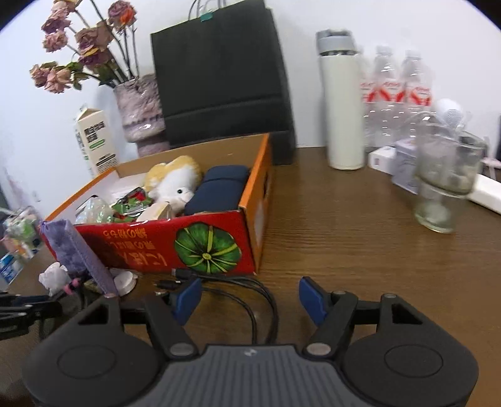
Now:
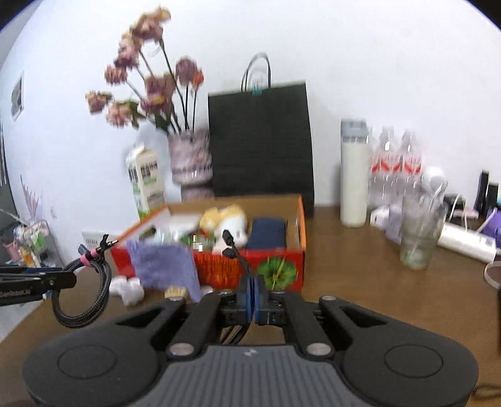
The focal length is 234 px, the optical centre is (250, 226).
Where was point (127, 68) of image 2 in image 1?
[58, 29]
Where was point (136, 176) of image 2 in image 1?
[82, 140]
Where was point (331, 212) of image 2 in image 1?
[317, 153]
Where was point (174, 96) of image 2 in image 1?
[112, 44]
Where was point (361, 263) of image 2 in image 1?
[356, 225]
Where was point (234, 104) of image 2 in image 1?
[180, 37]
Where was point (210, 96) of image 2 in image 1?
[152, 34]
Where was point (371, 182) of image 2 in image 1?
[367, 116]
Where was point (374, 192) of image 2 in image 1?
[372, 128]
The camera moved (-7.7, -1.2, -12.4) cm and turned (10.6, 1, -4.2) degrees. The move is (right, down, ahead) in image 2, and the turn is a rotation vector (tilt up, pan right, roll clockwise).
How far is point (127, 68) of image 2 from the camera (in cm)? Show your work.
Same point in image 1: (58, 29)
Lens distortion: too large to triangulate
Depth by eye ≈ 39.6 cm
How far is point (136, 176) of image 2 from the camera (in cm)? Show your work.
Same point in image 1: (82, 140)
Lens distortion: too large to triangulate
Depth by eye ≈ 54.1 cm
